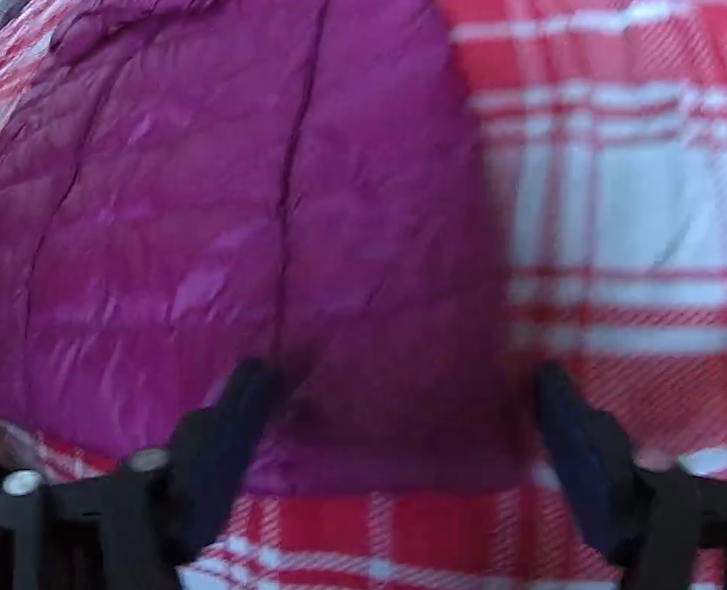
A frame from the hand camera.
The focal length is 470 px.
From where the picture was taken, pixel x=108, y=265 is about 7 in away.
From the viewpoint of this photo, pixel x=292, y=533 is 5 in away.
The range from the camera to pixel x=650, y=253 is 4 in.
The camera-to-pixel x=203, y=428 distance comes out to 4 in.
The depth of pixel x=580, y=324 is 5 in.
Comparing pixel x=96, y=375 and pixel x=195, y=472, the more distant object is pixel x=96, y=375.
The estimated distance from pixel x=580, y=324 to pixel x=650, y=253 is 1 in.
